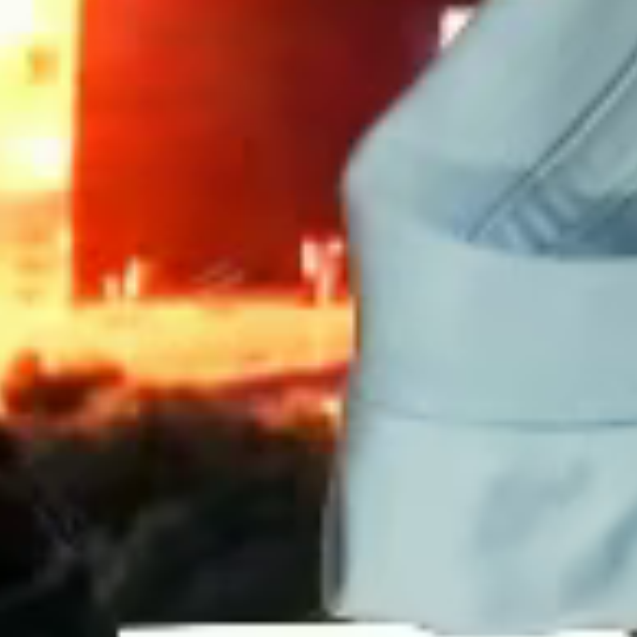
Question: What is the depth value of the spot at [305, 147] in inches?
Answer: The range from the camera to the spot at [305, 147] is 9.0 in.

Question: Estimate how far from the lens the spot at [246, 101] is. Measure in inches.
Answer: The spot at [246, 101] appears at a camera distance of 8.8 in.

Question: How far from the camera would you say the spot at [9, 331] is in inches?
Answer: The distance from the camera to the spot at [9, 331] is 9.0 in.

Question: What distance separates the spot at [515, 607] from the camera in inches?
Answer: The spot at [515, 607] has a depth from the camera of 10.4 in.

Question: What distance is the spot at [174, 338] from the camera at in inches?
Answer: The z-distance from the camera to the spot at [174, 338] is 9.3 in.

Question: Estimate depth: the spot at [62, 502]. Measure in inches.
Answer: The distance from the camera to the spot at [62, 502] is 9.5 in.

